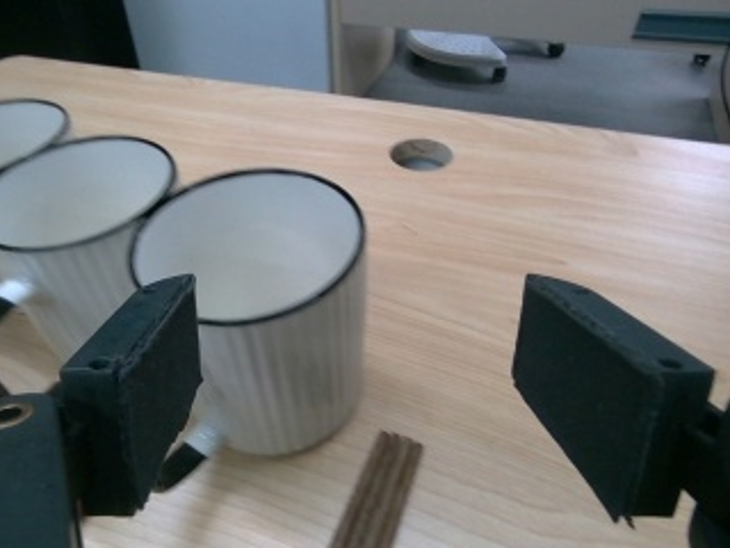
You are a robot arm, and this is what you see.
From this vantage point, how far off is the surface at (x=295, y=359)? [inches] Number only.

6.6

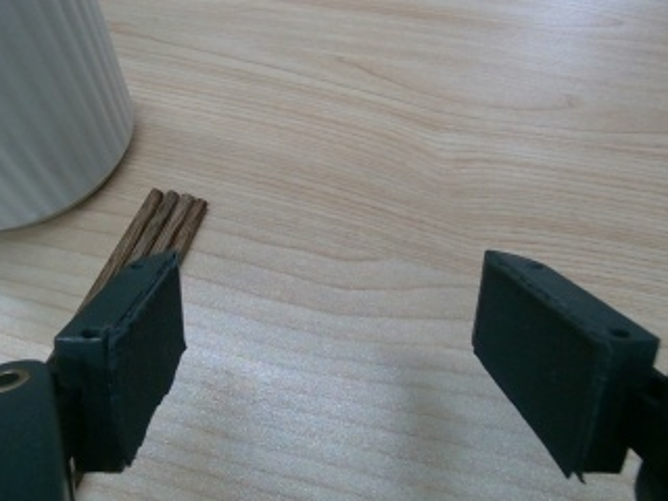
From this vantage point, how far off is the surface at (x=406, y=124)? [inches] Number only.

7.0

